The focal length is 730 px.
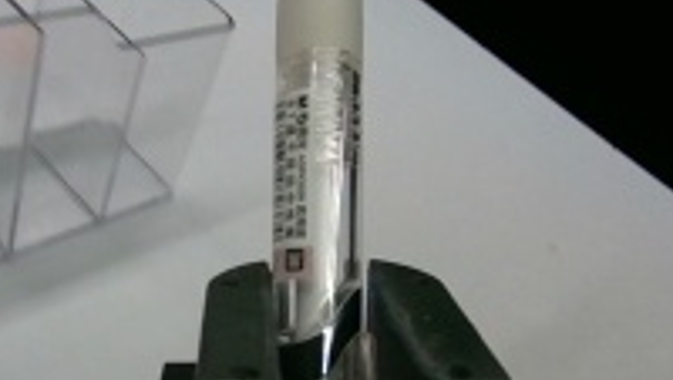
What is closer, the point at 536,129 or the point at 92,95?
the point at 92,95

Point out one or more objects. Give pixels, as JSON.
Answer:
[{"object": "pen", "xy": [317, 206]}]

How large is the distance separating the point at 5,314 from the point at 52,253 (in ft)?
0.115

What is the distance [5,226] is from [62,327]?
1.58 inches

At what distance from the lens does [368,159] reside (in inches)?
15.85

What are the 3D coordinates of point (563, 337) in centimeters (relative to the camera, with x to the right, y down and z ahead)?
(10.7, 7.1, 35.4)

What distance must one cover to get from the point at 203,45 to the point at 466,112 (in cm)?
26.3

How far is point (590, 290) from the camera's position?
1.294ft

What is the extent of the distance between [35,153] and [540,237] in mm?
281

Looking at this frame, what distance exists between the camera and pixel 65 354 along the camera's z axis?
0.775 ft

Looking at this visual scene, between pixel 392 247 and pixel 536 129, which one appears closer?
pixel 392 247

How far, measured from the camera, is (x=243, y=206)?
332 mm

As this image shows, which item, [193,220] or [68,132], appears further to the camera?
[193,220]

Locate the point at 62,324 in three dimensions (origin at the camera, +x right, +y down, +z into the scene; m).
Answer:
(-0.096, 0.047, 0.244)

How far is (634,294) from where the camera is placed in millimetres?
408

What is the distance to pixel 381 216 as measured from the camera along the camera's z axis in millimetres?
369

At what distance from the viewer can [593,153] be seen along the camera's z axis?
521mm

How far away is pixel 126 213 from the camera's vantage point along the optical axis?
0.298 m
